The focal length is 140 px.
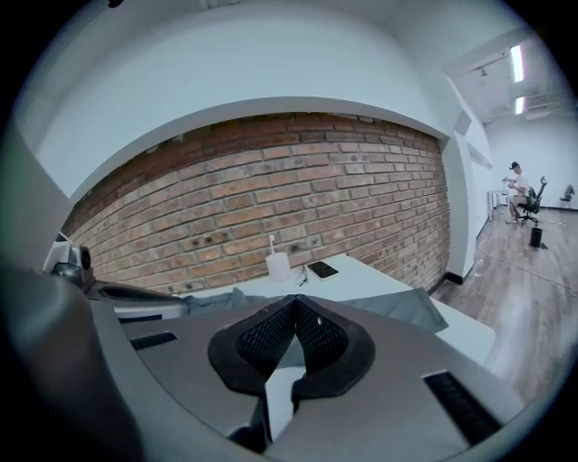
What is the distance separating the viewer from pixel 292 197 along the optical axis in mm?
560

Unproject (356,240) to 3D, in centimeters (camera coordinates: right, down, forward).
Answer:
(29.8, 4.9, 64.4)

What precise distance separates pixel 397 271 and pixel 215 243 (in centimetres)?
103.8

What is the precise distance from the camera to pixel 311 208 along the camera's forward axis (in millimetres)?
581

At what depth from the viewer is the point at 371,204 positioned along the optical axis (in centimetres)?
64.5

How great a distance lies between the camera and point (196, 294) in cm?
48.5

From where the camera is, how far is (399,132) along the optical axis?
0.655 m

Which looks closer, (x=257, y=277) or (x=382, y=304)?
(x=382, y=304)

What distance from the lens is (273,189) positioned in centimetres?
53.9

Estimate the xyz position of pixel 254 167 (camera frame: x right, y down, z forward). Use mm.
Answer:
(-171, -258, 513)

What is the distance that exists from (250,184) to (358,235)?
0.554m

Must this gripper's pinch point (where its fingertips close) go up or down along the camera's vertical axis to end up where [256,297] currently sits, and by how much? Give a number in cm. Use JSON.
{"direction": "down", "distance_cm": 16.2}

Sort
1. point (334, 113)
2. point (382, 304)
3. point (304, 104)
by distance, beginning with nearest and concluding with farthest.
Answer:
point (382, 304) → point (304, 104) → point (334, 113)

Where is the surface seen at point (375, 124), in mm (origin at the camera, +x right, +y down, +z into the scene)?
(461, -618, 610)

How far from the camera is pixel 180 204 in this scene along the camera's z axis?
462 mm

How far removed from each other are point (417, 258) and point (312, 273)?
0.868 metres

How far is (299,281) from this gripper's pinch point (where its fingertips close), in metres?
0.391

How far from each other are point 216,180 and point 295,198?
13.25 inches

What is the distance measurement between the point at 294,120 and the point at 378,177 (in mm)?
514

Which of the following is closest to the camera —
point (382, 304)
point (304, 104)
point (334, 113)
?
point (382, 304)

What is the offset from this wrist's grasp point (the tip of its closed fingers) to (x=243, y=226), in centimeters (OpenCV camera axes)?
(-20.6, -6.8, 42.2)

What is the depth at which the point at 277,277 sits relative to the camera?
48.9cm

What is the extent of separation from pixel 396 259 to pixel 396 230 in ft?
0.599

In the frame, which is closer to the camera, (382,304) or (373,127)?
(382,304)

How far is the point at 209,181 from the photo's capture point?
48.1 centimetres

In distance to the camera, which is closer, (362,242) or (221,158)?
(221,158)

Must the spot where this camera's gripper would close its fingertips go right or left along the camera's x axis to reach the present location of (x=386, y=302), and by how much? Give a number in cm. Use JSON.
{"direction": "right", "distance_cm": 22.0}
